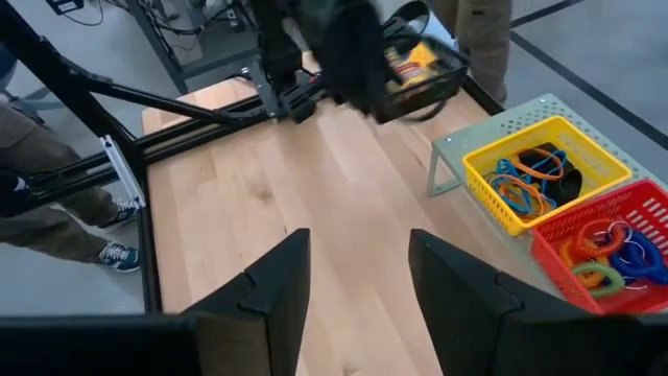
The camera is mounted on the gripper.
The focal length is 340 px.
Q: Quick sanity check: the surface at column 117, row 59 more than 1000 mm out from the camera?
A. Yes
B. No
A: A. Yes
Q: Which is nearest the camera out of the surface at column 88, row 289 and the surface at column 616, row 23?
A. the surface at column 616, row 23
B. the surface at column 88, row 289
A: B. the surface at column 88, row 289
Q: Tell me the distance between the surface at column 117, row 59 and the surface at column 602, row 262.
A. 2875 mm
B. 1080 mm
C. 4691 mm
D. 1762 mm
A: A. 2875 mm
Q: distance camera the surface at column 652, row 209
A. 389 mm
B. 269 mm
A: A. 389 mm
